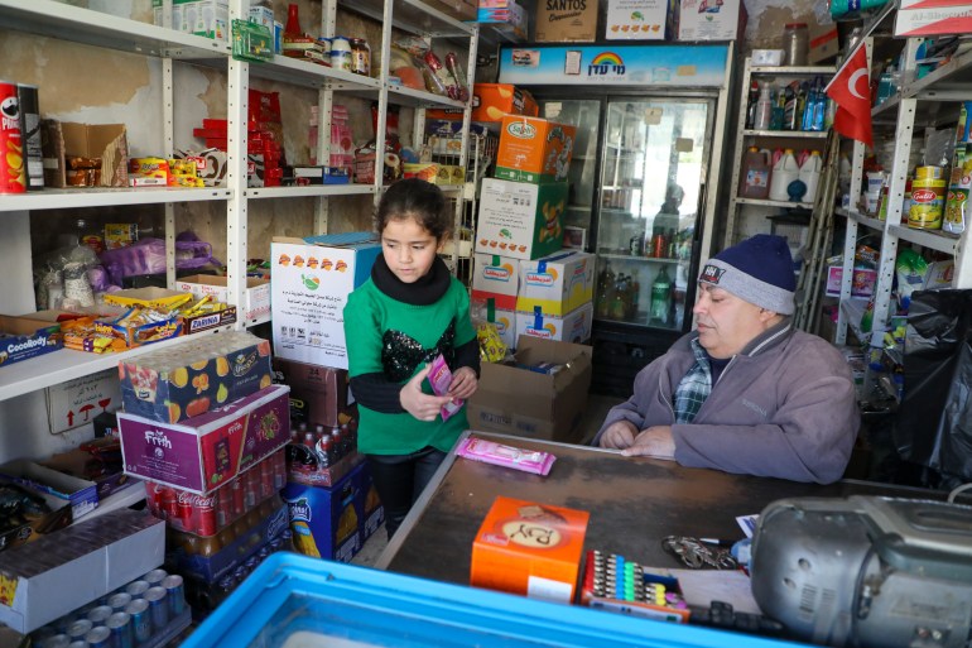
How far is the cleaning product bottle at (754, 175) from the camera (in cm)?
507.4
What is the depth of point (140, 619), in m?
2.00
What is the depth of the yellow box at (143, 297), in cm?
241.5
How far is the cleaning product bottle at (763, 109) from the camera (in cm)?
487.1
